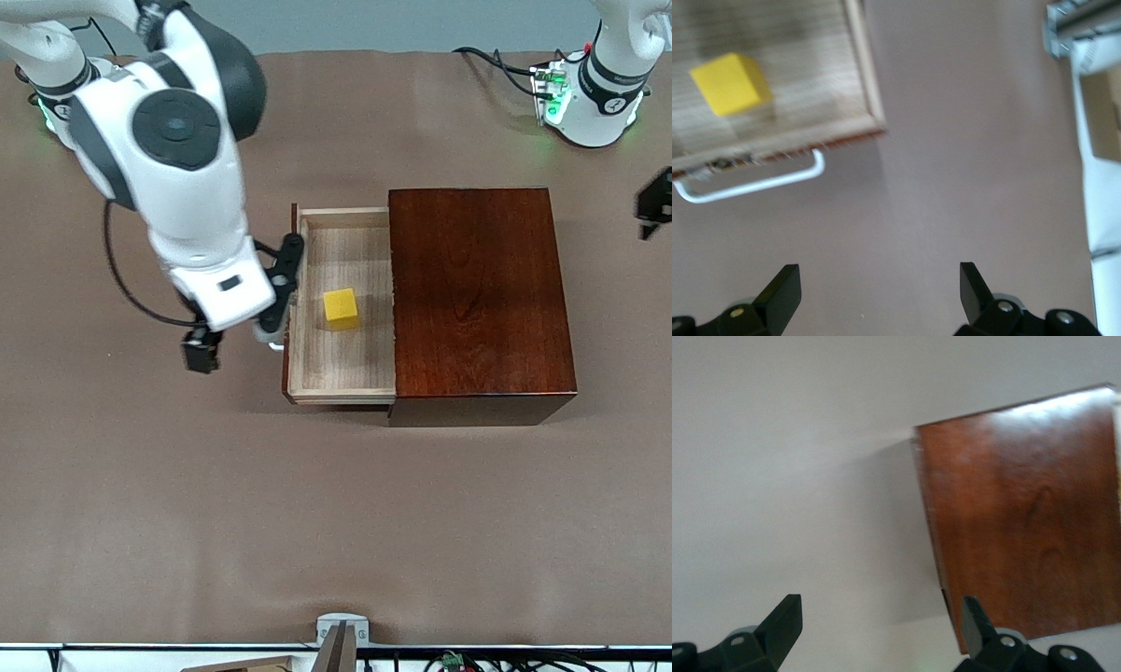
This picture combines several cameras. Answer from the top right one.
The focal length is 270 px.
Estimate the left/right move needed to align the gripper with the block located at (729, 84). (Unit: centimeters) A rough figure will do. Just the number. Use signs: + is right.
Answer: -16
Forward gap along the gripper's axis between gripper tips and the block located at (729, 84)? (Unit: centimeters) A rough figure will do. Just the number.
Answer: 13
